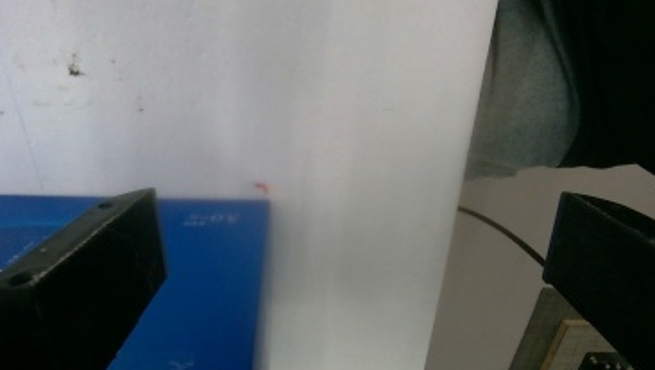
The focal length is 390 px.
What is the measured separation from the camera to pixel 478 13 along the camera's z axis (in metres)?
0.239

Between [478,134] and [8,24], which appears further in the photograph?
[478,134]

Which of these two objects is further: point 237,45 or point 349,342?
point 349,342

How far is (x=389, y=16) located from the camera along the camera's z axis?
235 millimetres

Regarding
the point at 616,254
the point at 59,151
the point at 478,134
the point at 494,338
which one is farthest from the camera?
the point at 494,338

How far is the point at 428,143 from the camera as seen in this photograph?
271 millimetres

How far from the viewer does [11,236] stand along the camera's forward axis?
0.691ft

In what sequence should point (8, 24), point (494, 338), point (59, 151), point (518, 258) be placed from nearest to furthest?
point (8, 24), point (59, 151), point (518, 258), point (494, 338)

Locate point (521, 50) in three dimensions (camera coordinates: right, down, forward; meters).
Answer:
(0.172, -0.119, 0.350)

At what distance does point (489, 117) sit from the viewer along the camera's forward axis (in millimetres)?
363

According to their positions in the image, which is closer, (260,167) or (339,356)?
(260,167)

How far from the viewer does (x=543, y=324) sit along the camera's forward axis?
1189 mm

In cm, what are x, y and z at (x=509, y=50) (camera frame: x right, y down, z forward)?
(16.1, -12.0, 35.1)

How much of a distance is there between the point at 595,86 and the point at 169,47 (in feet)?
1.111

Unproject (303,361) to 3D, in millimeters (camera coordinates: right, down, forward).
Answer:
(-22, 159, 345)

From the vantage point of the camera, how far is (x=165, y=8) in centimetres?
22.2

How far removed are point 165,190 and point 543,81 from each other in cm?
33.0

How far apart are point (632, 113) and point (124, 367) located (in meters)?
0.392

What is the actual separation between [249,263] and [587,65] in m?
0.321

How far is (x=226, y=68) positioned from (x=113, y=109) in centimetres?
7.7

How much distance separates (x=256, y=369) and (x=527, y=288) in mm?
1160

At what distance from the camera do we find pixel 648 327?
71 mm

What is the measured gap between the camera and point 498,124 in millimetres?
365
